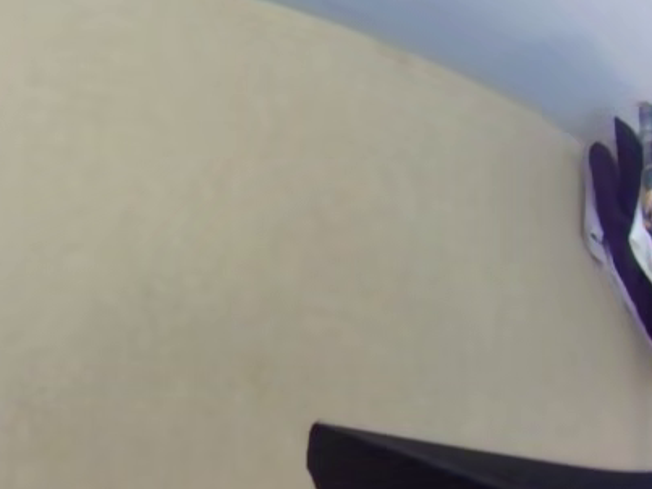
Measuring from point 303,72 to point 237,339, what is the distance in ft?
0.777

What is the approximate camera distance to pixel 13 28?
1.064 feet

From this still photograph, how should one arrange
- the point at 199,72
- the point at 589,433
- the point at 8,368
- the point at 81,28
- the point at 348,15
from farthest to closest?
the point at 348,15 > the point at 589,433 > the point at 199,72 > the point at 81,28 > the point at 8,368

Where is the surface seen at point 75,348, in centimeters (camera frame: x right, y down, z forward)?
(-13.5, 5.7, 27.7)

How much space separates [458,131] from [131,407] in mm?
411

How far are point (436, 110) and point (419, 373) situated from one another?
261 mm

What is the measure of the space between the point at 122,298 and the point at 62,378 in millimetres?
58

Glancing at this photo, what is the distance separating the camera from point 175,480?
0.929 ft

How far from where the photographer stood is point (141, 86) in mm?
362

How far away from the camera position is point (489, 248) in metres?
0.507

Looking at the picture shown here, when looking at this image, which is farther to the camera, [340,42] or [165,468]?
[340,42]

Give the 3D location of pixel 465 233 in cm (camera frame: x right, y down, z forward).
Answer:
(12.7, -1.1, 49.3)

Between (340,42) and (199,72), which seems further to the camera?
(340,42)

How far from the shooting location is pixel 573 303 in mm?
570

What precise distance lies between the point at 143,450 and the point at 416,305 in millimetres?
235

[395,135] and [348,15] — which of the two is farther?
[348,15]

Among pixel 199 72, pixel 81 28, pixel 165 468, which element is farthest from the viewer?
pixel 199 72

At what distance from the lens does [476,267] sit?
0.487 m

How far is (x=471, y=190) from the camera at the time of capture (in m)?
0.523

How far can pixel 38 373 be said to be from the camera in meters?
0.261

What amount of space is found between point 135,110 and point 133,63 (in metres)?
0.042

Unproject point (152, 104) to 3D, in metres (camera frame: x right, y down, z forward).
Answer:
(-0.114, -0.098, 0.361)

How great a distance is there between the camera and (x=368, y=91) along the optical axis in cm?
48.9
